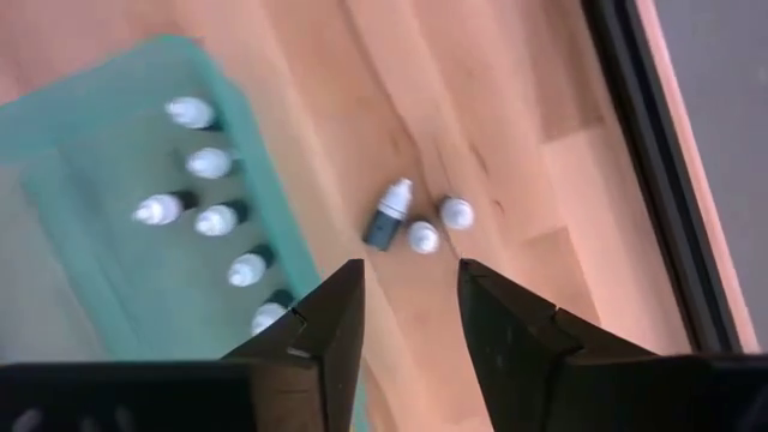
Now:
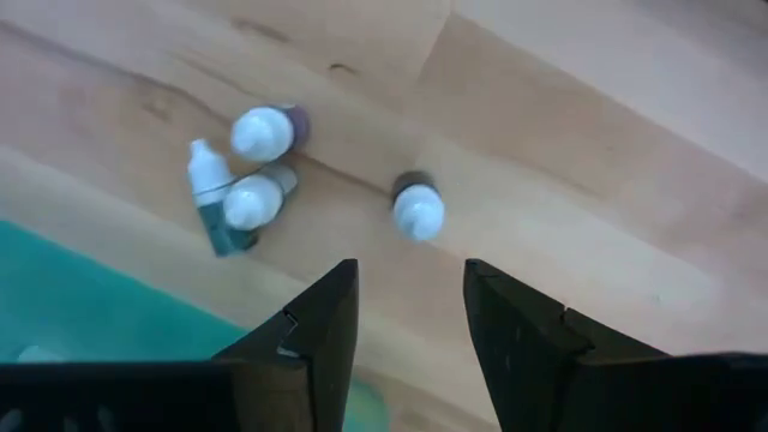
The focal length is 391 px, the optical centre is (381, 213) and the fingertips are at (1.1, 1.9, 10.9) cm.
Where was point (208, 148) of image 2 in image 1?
[408, 188]
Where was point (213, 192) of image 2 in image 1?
[394, 211]
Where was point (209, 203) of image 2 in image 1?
[386, 213]
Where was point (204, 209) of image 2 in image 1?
[380, 213]
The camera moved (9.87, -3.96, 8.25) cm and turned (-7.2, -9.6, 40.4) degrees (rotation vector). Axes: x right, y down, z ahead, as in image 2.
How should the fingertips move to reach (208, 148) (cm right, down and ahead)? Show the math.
Same point in image 1: (408, 188)
Lens distortion: small
Without the rotation = (408, 188) rotated by (7.2, 9.6, -40.4) degrees = (430, 106)
Disparity in x = 430 − 208 = 222 px
Pixels from centre = 430 − 381 = 49 px
Depth = (focal length × move right − pixels from centre × move ahead) / disparity = (391 × 9.87 − 49 × 8.25) / 222 = (3859.17 − 404.25) / 222 = 3454.92 / 222 = 15.6 cm
Right of the camera = (x − centre x) × depth / focal length = (208 − 381) × 15.6 / 391 = -6.9 cm
Down from the camera = (y − centre y) × depth / focal length = (148 − 213) × 15.6 / 391 = -2.6 cm
Offset = (right, down, depth) − fingertips = (-6.9, -2.6, 15.6) − (1.1, 1.9, 10.9) = (-8.0, -4.5, 4.7) cm
Would closing now pinch that exact spot? no
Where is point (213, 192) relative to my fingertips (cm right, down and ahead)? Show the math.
Same point in image 1: (394, 211)
Lens distortion: small
Without the rotation = (394, 211) rotated by (7.2, 9.6, -40.4) degrees = (434, 134)
Disparity in x = 434 − 213 = 221 px
Pixels from centre = 434 − 381 = 53 px
Depth = (focal length × move right − pixels from centre × move ahead) / disparity = (391 × 9.87 − 53 × 8.25) / 221 = (3859.17 − 437.25) / 221 = 3421.92 / 221 = 15.5 cm
Right of the camera = (x − centre x) × depth / focal length = (213 − 381) × 15.5 / 391 = -6.7 cm
Down from the camera = (y − centre y) × depth / focal length = (192 − 213) × 15.5 / 391 = -0.8 cm
Offset = (right, down, depth) − fingertips = (-6.7, -0.8, 15.5) − (1.1, 1.9, 10.9) = (-7.8, -2.7, 4.6) cm
Would closing now pinch that exact spot? no
